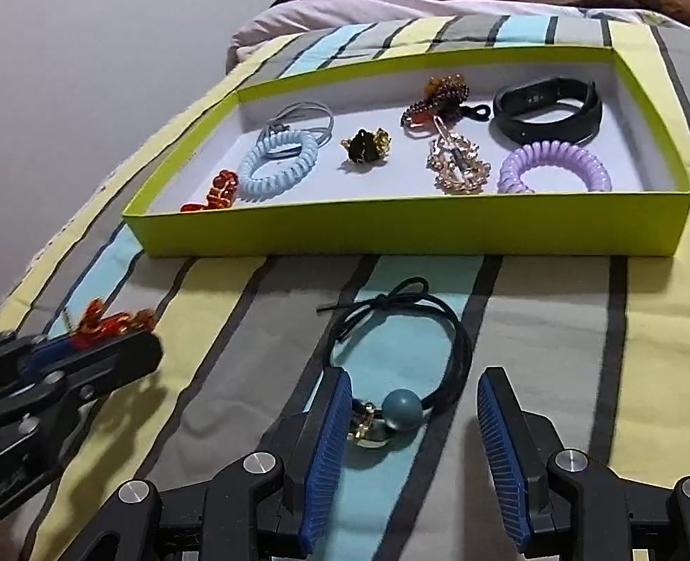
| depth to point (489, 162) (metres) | 0.194 |
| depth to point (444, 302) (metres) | 0.158 |
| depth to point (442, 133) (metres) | 0.215 |
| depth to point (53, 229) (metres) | 1.104 |
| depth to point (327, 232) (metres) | 0.181 |
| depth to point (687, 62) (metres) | 0.228 |
